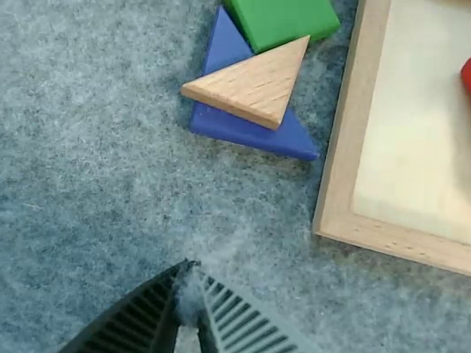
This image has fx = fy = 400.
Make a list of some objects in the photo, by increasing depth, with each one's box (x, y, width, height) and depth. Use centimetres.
- wooden triangle block: [181, 37, 128, 93]; 13.2 cm
- blue triangle block: [190, 6, 128, 155]; 14.2 cm
- green block: [224, 0, 116, 54]; 14.4 cm

